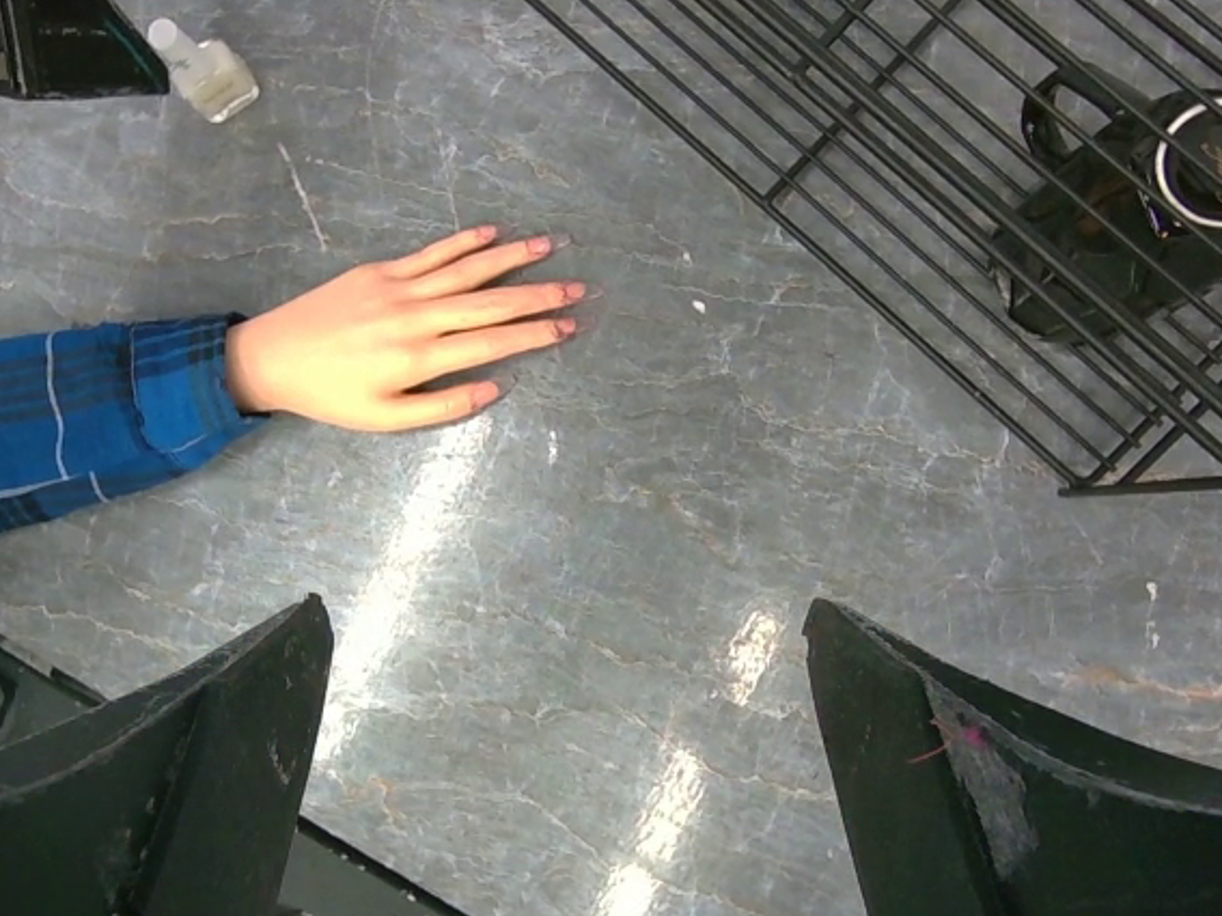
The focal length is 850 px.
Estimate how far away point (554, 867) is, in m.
0.456
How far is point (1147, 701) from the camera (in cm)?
41.7
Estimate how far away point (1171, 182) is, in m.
0.297
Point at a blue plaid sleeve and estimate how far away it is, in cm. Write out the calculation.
Position in the image: (18, 432)
Opposite edges: (46, 335), (78, 507)
Apparent size = sqrt((78 - 46)^2 + (507 - 335)^2) = 175 px
True size: about 9.5 cm
Distance = focal length * true size / apparent size = 850 * 9.5 / 175 = 46.1 cm
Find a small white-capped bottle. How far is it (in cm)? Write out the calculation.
Position in the image: (210, 76)
Opposite edges: (175, 89), (222, 42)
Apparent size = sqrt((222 - 175)^2 + (89 - 42)^2) = 66 px
True size: about 3.6 cm
Distance = focal length * true size / apparent size = 850 * 3.6 / 66 = 46.4 cm
